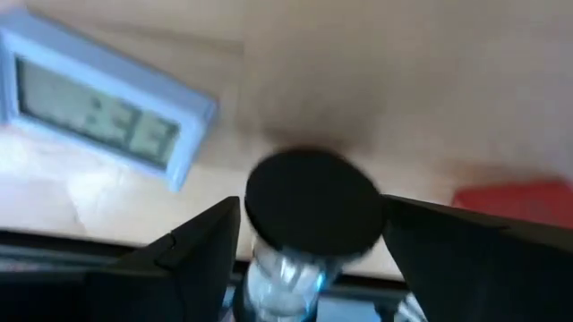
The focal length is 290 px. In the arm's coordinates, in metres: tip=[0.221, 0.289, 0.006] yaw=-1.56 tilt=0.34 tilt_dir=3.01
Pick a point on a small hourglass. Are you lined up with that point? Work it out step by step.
Small hourglass: at (312, 210)
Going straight down, the gripper lands at: (312, 178)
Offset right in the image ≈ -0.001 m
Offset up in the image ≈ 0.013 m (measured in the arm's xy plane; from this camera angle, the point appears below the landing spot)
Image right, in the arm's axes = (cos(yaw), sin(yaw)) = (cos(-1.56), sin(-1.56)) = (0.011, -1.000)
Image up, in the arm's axes = (-sin(yaw), cos(yaw)) = (1.000, 0.011)
Move = offset right · image right + offset up · image up = -0.001 · (0.011, -1.000) + 0.013 · (1.000, 0.011) = (0.013, 0.001) m
Target = tip + move = (0.221, 0.289) + (0.013, 0.001) = (0.234, 0.290) m
Distance to move = √(0.013² + 0.001²) = 0.013 m
Lined up (within 0.02 m)? 0.013 < 0.02, so yes
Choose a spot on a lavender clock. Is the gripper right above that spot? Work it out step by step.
Lavender clock: at (98, 106)
Going straight down, the gripper lands at: (312, 178)
Offset right in the image ≈ -0.069 m
Offset up in the image ≈ 0.039 m
Image right, in the arm's axes = (cos(yaw), sin(yaw)) = (cos(-1.56), sin(-1.56)) = (0.011, -1.000)
Image up, in the arm's axes = (-sin(yaw), cos(yaw)) = (1.000, 0.011)
Move = offset right · image right + offset up · image up = -0.069 · (0.011, -1.000) + 0.039 · (1.000, 0.011) = (0.038, 0.069) m
Target = tip + move = (0.221, 0.289) + (0.038, 0.069) = (0.259, 0.358) m
Distance to move = √(0.038² + 0.069²) = 0.079 m
Lined up (within 0.02 m)? 0.079 ≥ 0.02, so no
